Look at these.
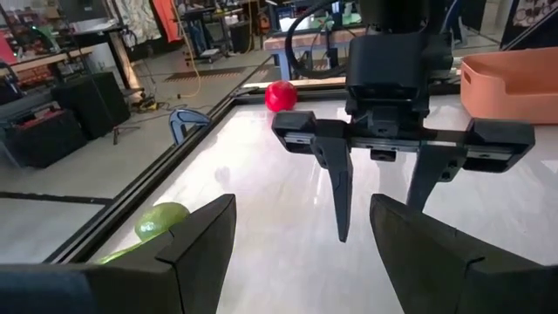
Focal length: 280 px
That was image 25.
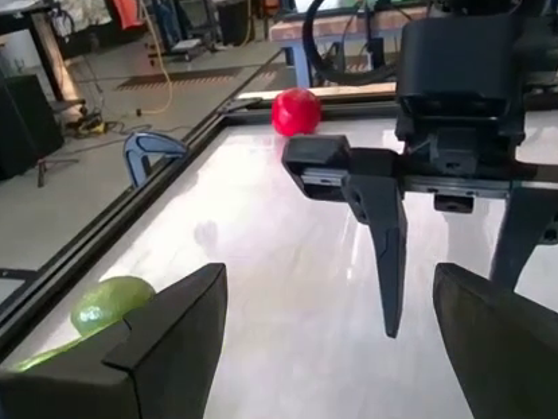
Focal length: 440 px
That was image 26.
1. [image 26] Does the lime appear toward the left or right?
left
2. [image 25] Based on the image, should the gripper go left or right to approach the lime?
left
